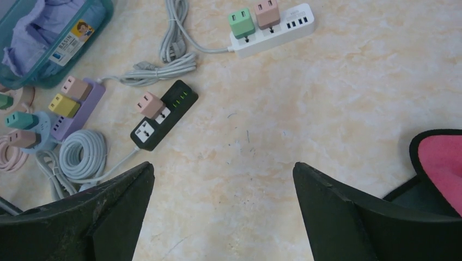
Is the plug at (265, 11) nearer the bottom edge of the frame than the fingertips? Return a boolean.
False.
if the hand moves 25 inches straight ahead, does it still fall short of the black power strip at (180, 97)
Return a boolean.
False
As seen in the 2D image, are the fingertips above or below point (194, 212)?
In the 2D image, the fingertips are above point (194, 212).
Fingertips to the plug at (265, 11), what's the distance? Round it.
Around 35 centimeters, I'd say.
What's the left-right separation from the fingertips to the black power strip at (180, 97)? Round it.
For the black power strip at (180, 97): 10 centimeters to the left.
